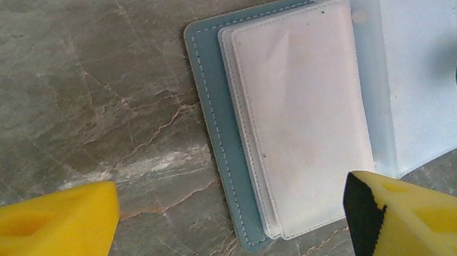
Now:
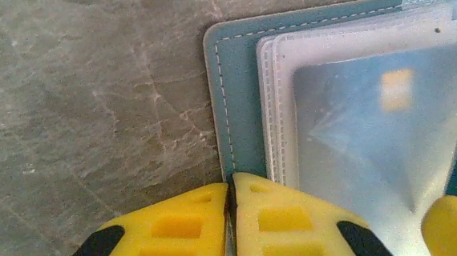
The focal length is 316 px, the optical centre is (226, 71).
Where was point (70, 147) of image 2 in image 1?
[24, 116]
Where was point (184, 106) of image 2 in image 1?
[107, 79]
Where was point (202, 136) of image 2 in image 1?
[124, 101]
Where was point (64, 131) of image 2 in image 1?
[18, 104]
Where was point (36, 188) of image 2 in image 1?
[1, 149]
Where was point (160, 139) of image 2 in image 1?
[92, 105]
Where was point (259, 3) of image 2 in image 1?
[152, 1]
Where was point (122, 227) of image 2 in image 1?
on the gripper
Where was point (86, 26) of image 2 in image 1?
[27, 27]
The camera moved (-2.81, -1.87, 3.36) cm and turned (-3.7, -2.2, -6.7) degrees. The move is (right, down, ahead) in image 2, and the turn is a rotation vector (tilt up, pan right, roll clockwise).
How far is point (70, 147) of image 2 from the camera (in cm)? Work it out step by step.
In image 1: (24, 116)
Lens distortion: small
Corrected for the turn = (24, 116) rotated by (3.7, 2.2, 6.7) degrees = (39, 72)
Shift in y = 72 - 147 = -75 px
Pixels from centre = 72 - 71 = 1 px
Depth = (focal length * move down - pixels from centre * move ahead) / shift = (316 * (-1.87) - 1 * 3.36) / (-75) = (-590.92 - 3.36) / (-75) = -594.28 / (-75) = 7.9 cm
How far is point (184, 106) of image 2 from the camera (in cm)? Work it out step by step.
In image 1: (107, 79)
Lens distortion: small
Corrected for the turn = (107, 79) rotated by (3.7, 2.2, 6.7) degrees = (122, 46)
Shift in x = 122 - 184 = -62 px
Pixels from centre = 122 - 226 = -104 px
Depth = (focal length * move right - pixels from centre * move ahead) / shift = (316 * (-2.81) - (-104) * 3.36) / (-62) = (-887.96 - (-349.44)) / (-62) = -538.52 / (-62) = 8.7 cm
